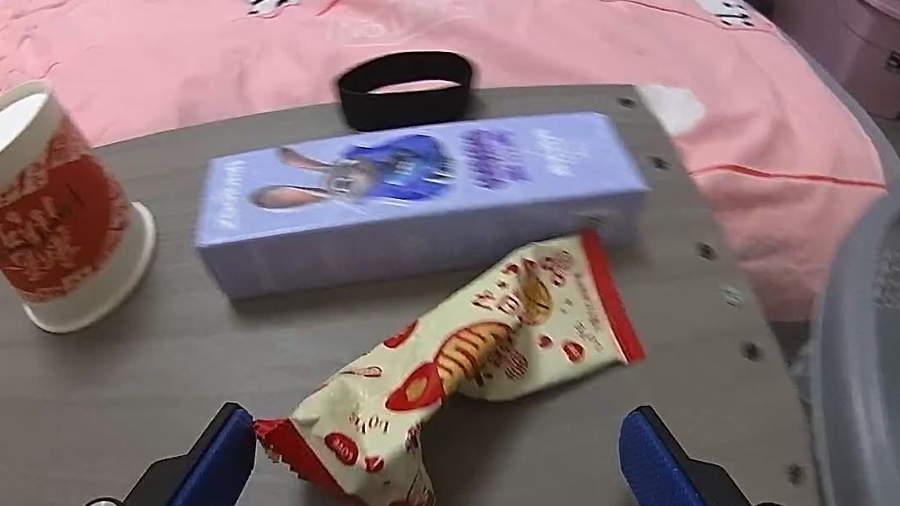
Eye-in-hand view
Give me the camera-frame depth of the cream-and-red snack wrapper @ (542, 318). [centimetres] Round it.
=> Roughly 16 cm from the viewpoint.
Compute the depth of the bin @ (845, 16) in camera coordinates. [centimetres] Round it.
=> Approximately 115 cm.
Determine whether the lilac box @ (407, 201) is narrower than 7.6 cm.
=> yes
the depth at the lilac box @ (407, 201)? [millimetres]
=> Maybe 160 mm.
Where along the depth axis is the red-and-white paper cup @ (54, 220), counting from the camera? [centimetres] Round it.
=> Roughly 14 cm.
